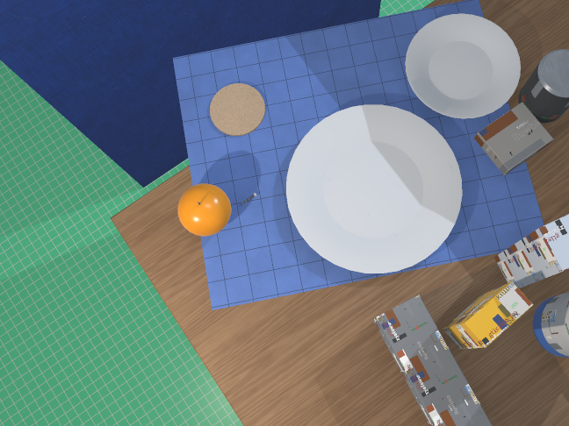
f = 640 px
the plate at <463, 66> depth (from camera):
39.9 inches.
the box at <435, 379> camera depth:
33.3 inches.
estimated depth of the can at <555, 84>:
34.9 inches.
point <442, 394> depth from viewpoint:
33.1 inches.
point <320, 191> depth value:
38.8 inches.
